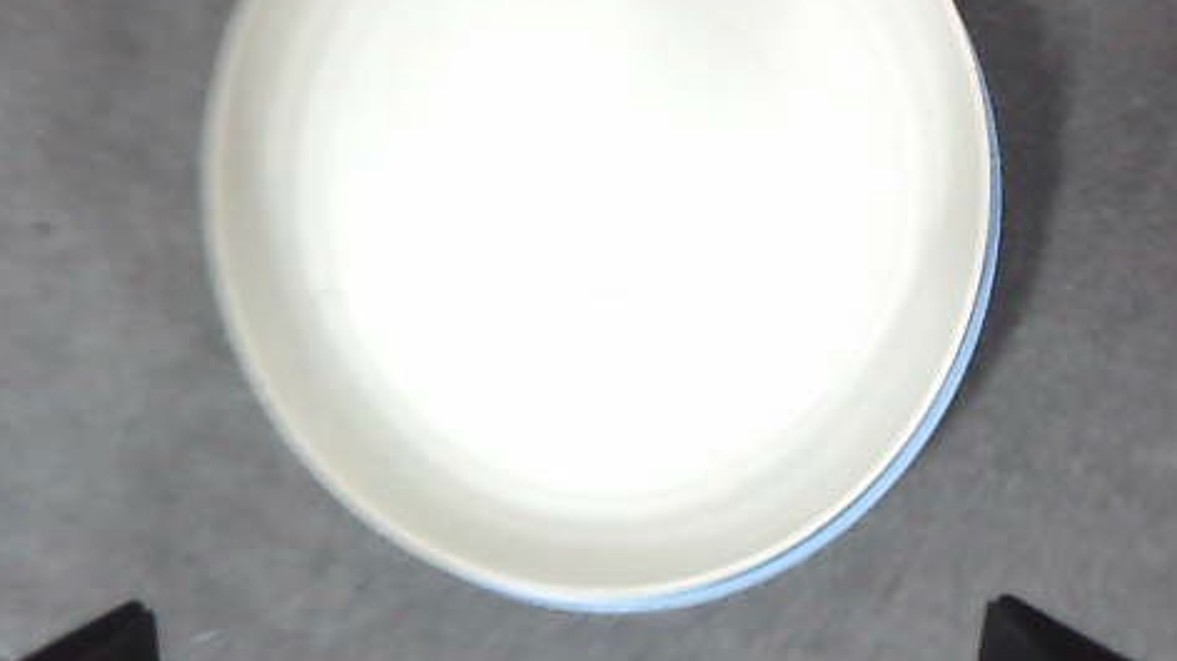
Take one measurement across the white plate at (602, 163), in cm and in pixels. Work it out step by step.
Actual size ≈ 22.1 cm
Edges: (205, 189), (996, 189)
Size in the image = 996 - 205 = 791 px
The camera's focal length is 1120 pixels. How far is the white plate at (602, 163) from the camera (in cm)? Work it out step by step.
Distance = focal length · actual size / size in the image = 1120 · 22.1 / 791 = 31.3 cm
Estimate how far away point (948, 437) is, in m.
0.29
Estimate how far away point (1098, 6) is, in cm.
26.6
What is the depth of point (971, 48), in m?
0.26
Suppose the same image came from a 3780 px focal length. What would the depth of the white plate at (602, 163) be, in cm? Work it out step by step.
Distance = focal length · actual size / size in the image = 3780 · 22.1 / 791 = 105.6 cm
